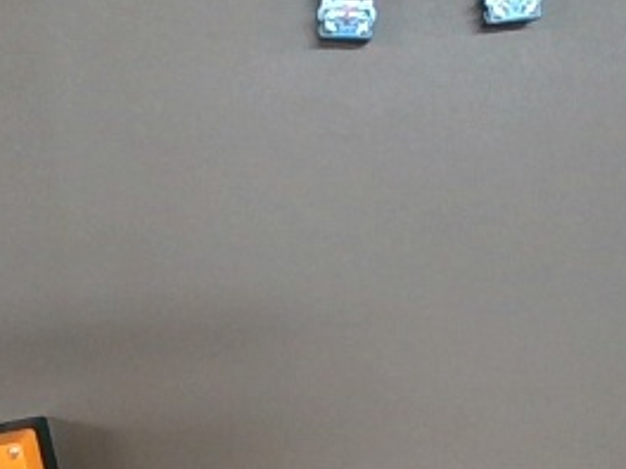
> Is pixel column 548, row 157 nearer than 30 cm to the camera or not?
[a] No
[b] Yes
[a]
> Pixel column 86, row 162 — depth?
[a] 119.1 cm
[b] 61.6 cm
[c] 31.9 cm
[b]
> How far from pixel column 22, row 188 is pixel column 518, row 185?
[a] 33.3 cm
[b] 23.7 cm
[a]
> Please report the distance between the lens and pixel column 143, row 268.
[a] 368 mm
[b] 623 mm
[b]
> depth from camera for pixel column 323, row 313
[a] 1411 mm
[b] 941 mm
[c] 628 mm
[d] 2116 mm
[c]
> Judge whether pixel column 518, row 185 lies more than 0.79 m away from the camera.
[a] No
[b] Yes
[a]
